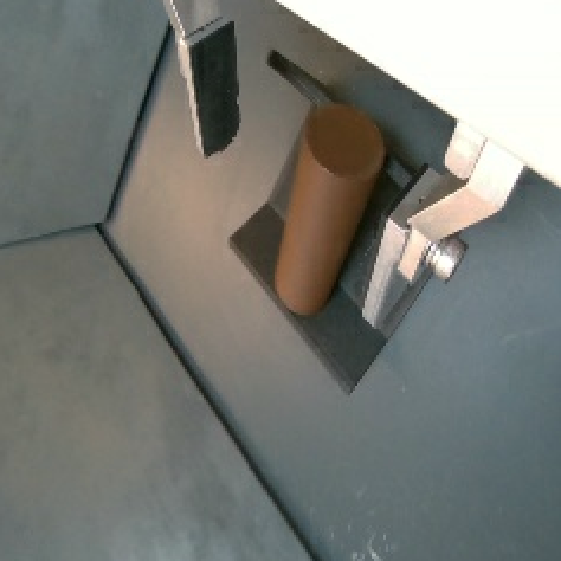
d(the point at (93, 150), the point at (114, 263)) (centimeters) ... 8.9
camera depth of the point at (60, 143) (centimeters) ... 35.3
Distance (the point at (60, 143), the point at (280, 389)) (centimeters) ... 27.7
